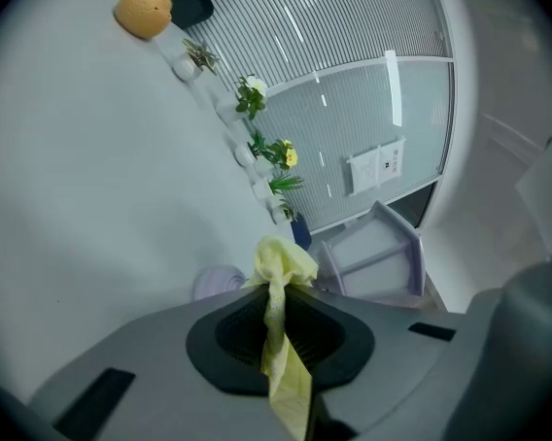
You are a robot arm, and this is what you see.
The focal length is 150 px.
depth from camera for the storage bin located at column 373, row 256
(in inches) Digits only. 3.1
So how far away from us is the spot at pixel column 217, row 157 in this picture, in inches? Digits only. 9.7
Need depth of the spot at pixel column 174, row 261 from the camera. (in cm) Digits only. 10.3
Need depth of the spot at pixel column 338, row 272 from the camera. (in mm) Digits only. 87
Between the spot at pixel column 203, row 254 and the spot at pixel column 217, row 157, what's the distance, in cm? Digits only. 18.8
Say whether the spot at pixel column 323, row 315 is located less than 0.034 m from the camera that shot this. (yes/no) No.
